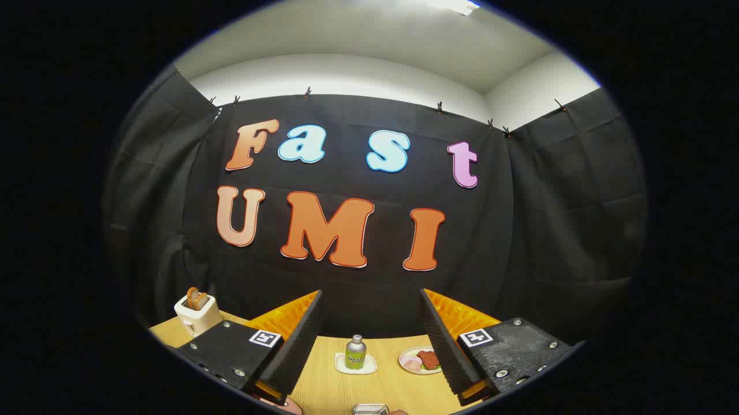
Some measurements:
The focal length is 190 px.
Next: the spot at <496, 137> or the spot at <353, 221>, which is closer to the camera? Answer in a sentence.

In the depth comparison of the spot at <496, 137> and the spot at <353, 221>, the closer one is the spot at <353, 221>.

depth from camera for the spot at <294, 263>
No need to be exact. Answer in a sentence.

In camera coordinates, the spot at <294, 263> has a depth of 69 cm.

How far is the spot at <496, 137> away from the spot at <353, 221>? No need to be exact. Answer in a sentence.

The actual distance between the spot at <496, 137> and the spot at <353, 221> is close to 102 cm.

For this image, determine the depth of the spot at <271, 206>. No need to be exact. Answer in a sentence.

The z-distance from the camera to the spot at <271, 206> is 70 cm.

